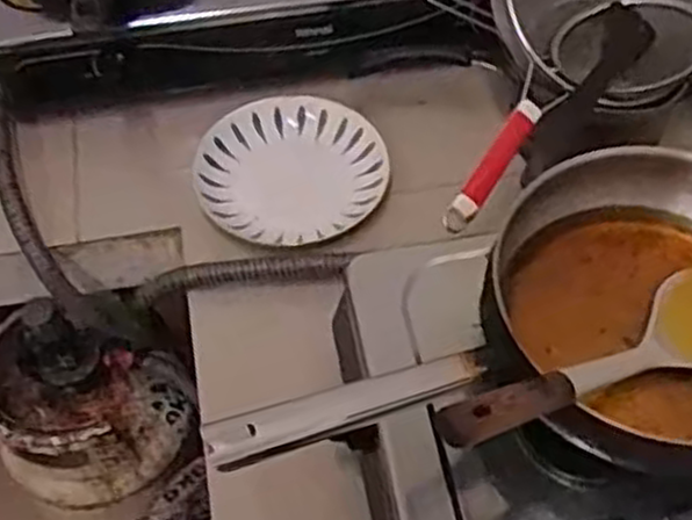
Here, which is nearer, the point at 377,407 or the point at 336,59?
the point at 377,407

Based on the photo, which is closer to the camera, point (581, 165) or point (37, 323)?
point (581, 165)

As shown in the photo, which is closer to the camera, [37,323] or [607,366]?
[607,366]

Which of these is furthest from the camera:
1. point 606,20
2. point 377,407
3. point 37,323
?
point 37,323

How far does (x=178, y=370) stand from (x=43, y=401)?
0.181 m

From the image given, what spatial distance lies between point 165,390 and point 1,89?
1.408 feet

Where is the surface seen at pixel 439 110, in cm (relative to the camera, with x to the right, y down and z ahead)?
(11.5, -18.4, 111.2)

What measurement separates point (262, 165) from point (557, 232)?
1.267ft

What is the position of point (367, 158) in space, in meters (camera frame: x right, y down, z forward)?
(0.024, -0.112, 1.002)

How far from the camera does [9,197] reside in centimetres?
96.5

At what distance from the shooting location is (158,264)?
39.53 inches

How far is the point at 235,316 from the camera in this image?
3.108ft

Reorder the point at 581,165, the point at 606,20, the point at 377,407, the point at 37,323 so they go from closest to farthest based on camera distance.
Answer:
the point at 377,407, the point at 581,165, the point at 606,20, the point at 37,323

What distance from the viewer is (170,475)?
1.201 metres

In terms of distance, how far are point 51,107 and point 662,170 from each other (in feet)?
2.226

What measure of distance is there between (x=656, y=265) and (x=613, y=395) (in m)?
0.153

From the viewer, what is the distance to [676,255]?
74.0 centimetres

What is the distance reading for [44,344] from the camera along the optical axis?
1.104m

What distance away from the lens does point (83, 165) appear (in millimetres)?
1121

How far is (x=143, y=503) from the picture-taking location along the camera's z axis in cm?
119.3

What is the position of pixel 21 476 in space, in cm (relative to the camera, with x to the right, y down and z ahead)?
(-41.3, 27.6, 116.5)

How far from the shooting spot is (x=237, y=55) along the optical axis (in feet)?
3.408

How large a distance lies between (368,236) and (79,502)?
55.9 centimetres
